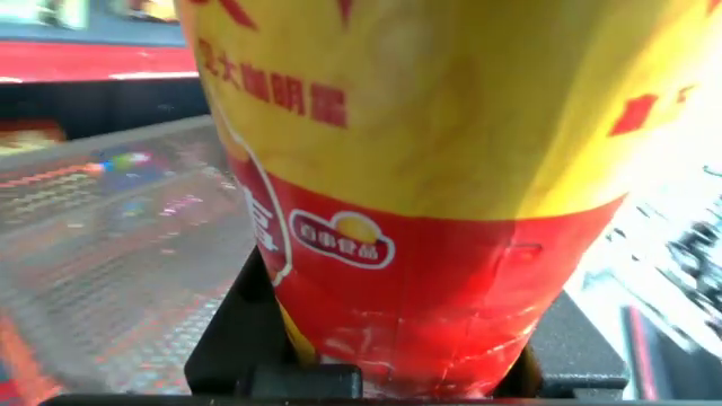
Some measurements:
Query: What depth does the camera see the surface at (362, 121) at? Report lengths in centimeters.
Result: Approx. 4.1 cm
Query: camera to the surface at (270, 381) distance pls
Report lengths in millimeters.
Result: Approx. 68 mm
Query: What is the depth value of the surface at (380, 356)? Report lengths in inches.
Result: Approx. 2.7 in
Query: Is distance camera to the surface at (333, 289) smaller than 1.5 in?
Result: No
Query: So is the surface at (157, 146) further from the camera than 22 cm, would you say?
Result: Yes
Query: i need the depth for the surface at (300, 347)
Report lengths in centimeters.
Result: Approx. 7.6 cm
